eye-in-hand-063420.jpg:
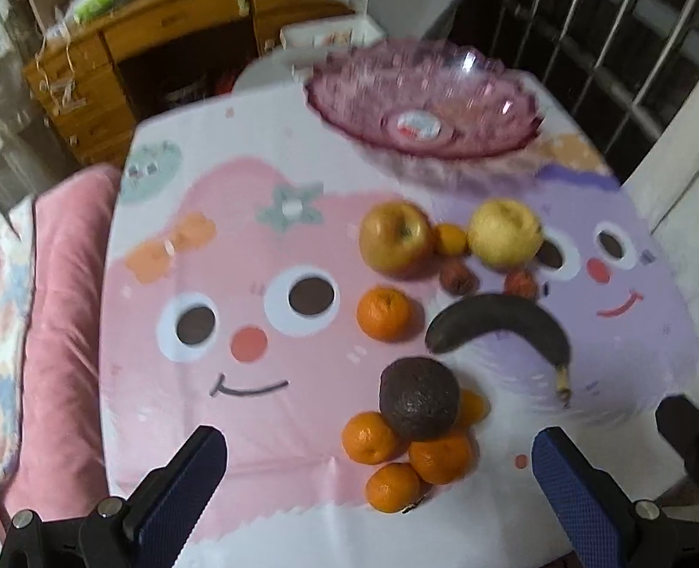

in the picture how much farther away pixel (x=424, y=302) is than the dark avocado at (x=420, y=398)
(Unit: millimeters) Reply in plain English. Depth-wise, pixel (x=424, y=302) exceeds the dark avocado at (x=420, y=398) by 98 mm.
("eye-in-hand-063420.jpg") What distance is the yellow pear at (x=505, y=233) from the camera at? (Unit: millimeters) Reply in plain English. Looking through the camera, the yellow pear at (x=505, y=233) is about 285 mm away.
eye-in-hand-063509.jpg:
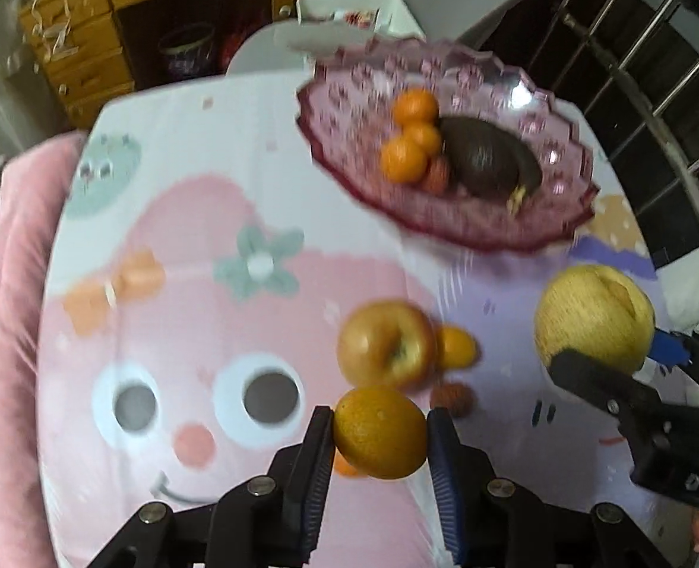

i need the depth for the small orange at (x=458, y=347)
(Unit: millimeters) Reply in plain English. The z-distance from the camera to the small orange at (x=458, y=347) is 244 mm.
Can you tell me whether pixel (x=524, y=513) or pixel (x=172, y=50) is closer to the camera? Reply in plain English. Of pixel (x=524, y=513) and pixel (x=172, y=50), the one in front from the camera's view is pixel (x=524, y=513).
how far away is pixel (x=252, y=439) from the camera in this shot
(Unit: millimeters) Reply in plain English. The camera sees pixel (x=252, y=439) at a depth of 234 mm.
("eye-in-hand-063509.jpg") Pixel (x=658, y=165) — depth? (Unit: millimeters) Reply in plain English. The camera's distance to pixel (x=658, y=165) comes out to 393 mm.
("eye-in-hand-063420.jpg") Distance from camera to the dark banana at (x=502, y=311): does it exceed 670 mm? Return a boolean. false
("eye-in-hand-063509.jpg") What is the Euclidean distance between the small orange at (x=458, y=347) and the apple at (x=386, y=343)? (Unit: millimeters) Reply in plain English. The direct distance between the small orange at (x=458, y=347) and the apple at (x=386, y=343) works out to 63 mm.
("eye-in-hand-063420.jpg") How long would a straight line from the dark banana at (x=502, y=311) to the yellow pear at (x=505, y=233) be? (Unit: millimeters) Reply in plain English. In the real scene, the dark banana at (x=502, y=311) and the yellow pear at (x=505, y=233) are separated by 66 mm, point to point.
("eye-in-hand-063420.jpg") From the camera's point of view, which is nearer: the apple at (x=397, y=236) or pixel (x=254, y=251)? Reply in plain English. Between pixel (x=254, y=251) and the apple at (x=397, y=236), the nearer to the camera turns out to be the apple at (x=397, y=236).
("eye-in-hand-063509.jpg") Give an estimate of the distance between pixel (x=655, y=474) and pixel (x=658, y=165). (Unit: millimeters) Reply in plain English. Straight-line distance, pixel (x=655, y=474) to pixel (x=658, y=165): 548 mm.
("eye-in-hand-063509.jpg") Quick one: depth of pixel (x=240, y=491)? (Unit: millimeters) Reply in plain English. Looking through the camera, pixel (x=240, y=491) is about 72 mm away.
